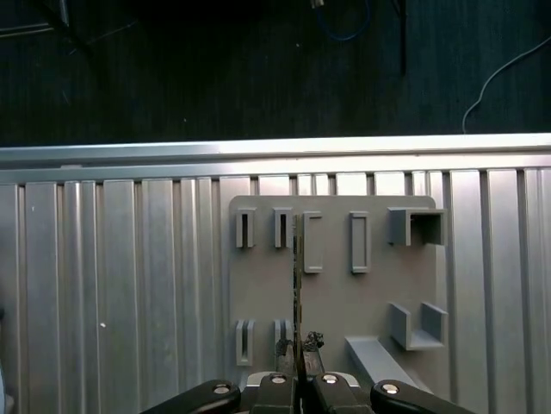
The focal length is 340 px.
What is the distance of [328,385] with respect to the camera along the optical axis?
108mm

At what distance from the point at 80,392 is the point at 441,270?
0.39 m

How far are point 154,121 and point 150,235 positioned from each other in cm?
93.2

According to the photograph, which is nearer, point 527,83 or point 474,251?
point 474,251

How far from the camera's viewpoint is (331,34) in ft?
3.89

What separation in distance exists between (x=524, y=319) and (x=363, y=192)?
213 mm

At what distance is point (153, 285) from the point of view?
34.3 centimetres

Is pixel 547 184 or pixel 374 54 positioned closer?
pixel 547 184

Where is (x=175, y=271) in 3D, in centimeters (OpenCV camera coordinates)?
(-10.0, 6.0, 34.4)

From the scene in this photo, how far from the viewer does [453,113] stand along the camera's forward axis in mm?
1193

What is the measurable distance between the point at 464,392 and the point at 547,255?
0.17 m

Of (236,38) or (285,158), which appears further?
(236,38)

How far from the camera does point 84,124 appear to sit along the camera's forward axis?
116.5 cm

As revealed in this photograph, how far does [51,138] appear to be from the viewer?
1.16m

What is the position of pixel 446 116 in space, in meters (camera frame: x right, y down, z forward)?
(0.605, -0.336, 1.191)

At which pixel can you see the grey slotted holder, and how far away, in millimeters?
(336, 294), 339 millimeters

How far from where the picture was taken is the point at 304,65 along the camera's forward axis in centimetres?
118.0

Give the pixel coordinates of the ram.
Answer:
[299,276]

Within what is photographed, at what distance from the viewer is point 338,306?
13.35 inches
